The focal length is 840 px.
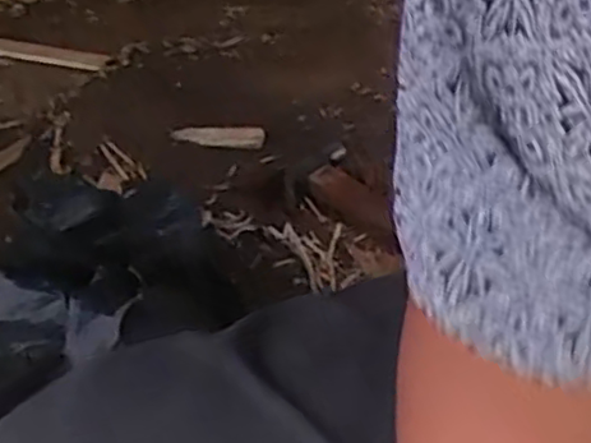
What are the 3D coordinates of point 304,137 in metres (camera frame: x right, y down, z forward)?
(0.009, -0.089, 0.889)

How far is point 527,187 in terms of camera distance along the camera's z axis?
0.260 meters

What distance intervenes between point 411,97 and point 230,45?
729mm

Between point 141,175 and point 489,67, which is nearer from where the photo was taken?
point 489,67

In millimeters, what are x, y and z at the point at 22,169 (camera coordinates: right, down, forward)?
(-287, -55, 880)

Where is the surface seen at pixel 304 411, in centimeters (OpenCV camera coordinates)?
(0.4, 7.9, 34.7)

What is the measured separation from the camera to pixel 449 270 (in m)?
0.294

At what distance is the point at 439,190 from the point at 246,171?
56.6 cm

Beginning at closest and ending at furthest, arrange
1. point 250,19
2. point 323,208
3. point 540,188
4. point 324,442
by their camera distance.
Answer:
1. point 540,188
2. point 324,442
3. point 323,208
4. point 250,19

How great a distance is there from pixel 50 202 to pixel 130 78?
326 millimetres

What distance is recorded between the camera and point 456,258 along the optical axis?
29.3 centimetres

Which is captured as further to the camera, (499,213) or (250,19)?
(250,19)

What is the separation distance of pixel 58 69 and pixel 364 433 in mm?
755

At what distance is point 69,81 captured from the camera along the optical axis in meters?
0.954

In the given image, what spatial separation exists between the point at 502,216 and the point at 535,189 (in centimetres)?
2.5

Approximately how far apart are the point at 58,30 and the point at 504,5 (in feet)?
2.841

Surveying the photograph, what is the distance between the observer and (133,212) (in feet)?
2.214

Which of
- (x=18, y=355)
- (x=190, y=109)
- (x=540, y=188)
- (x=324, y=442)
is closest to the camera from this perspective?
(x=540, y=188)

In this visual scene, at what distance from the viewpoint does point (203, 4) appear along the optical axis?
1085mm

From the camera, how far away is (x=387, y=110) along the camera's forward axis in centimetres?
91.7

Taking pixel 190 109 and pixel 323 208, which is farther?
pixel 190 109

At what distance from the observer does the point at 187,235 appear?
2.335ft

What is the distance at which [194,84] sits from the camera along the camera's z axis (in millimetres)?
938
